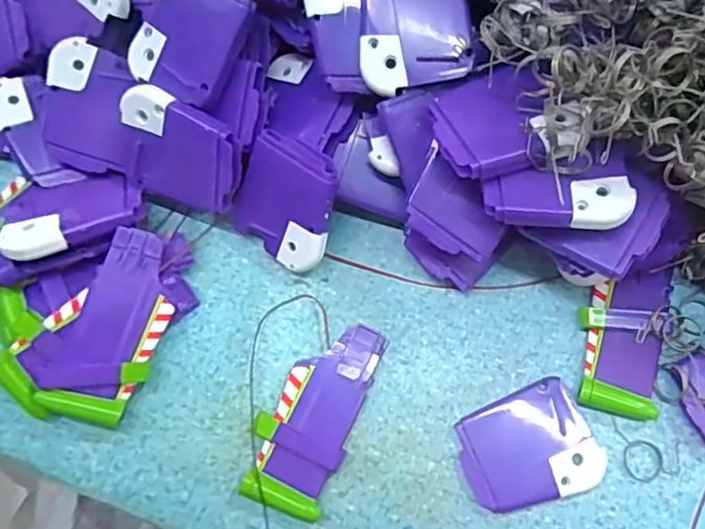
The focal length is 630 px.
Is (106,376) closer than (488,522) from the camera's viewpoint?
No

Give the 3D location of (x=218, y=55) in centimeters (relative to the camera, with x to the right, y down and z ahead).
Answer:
(-6.1, -9.9, 30.8)

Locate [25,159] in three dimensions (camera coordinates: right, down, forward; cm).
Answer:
(-16.3, -5.5, 35.4)

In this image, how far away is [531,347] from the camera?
12.12 inches

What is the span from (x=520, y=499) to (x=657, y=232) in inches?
5.37

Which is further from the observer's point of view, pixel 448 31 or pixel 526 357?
pixel 526 357

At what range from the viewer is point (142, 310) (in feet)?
1.083

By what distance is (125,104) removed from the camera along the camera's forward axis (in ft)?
1.062

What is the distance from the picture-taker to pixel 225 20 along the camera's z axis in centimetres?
30.5

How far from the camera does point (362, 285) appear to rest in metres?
0.332

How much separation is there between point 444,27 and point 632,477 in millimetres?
227

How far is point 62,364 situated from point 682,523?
296 millimetres

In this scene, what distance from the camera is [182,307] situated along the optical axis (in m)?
0.339

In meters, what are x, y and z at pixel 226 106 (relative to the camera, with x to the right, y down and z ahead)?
(-0.059, -0.078, 0.319)

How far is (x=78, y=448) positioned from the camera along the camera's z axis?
0.334 metres

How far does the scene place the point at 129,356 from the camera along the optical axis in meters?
0.328

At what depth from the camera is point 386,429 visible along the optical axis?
0.311 m

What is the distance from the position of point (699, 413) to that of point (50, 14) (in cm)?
38.3

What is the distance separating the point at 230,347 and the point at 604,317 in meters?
0.187

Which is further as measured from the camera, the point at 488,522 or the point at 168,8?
the point at 168,8

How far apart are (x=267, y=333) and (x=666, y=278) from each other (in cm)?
20.5
